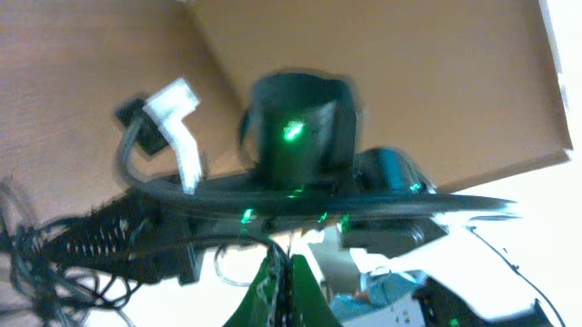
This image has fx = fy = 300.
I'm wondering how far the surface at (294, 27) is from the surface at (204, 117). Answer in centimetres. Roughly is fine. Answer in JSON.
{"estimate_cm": 37}
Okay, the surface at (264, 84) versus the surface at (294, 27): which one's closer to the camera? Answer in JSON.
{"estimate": "surface at (264, 84)"}
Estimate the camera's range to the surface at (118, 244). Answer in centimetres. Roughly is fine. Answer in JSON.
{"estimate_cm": 19}
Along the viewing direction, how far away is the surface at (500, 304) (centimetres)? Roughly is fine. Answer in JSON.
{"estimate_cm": 32}
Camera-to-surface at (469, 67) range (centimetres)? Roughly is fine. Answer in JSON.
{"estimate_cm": 77}
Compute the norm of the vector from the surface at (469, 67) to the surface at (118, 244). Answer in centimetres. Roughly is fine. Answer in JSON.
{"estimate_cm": 88}
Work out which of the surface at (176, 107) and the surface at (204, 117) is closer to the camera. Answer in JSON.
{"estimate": "surface at (176, 107)"}
